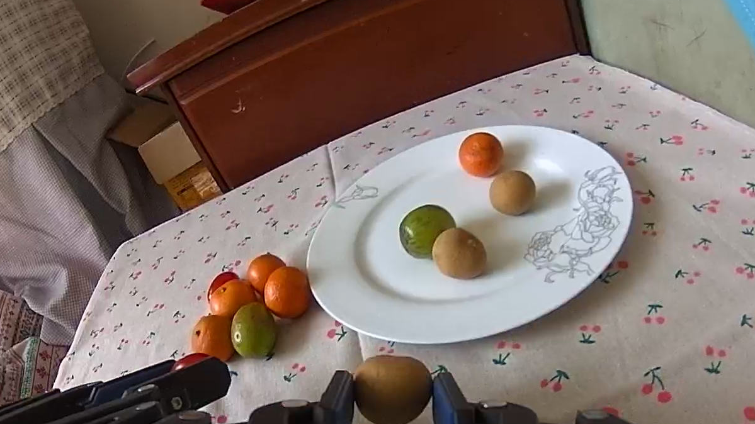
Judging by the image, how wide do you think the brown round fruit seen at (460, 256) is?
about 2.9 centimetres
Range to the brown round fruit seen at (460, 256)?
about 23.7 centimetres
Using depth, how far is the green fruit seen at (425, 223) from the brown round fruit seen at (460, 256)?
about 3.2 centimetres
